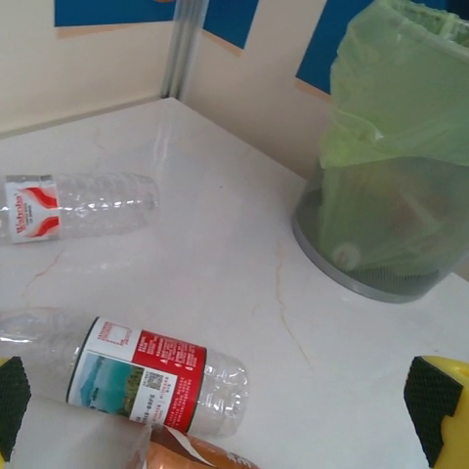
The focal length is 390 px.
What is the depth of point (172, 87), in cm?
77.9
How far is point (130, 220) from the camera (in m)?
0.44
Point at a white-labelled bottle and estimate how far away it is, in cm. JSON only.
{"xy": [104, 365], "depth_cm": 27.0}
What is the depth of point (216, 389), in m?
0.28
